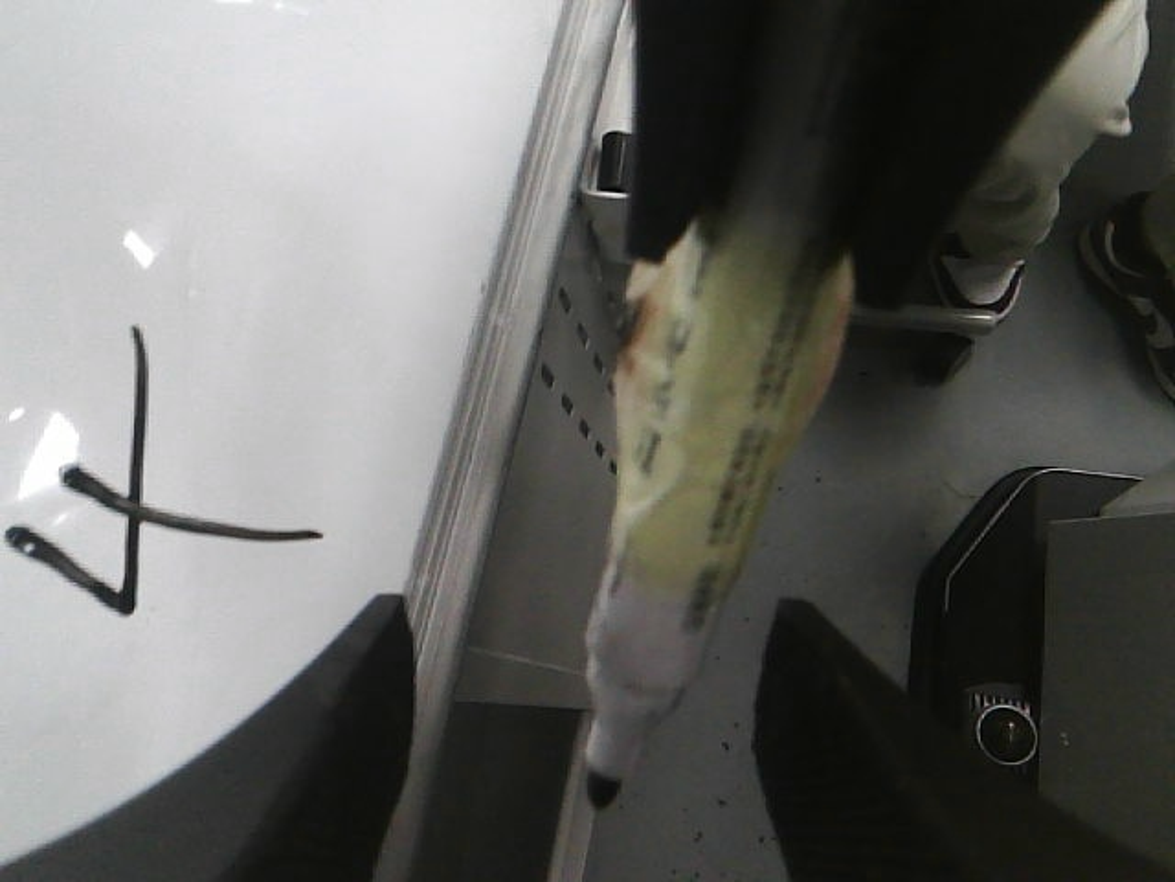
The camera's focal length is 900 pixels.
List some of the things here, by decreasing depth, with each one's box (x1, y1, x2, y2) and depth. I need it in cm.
- shoe: [931, 235, 1024, 322], 105.5 cm
- shoe: [1078, 193, 1175, 401], 105.5 cm

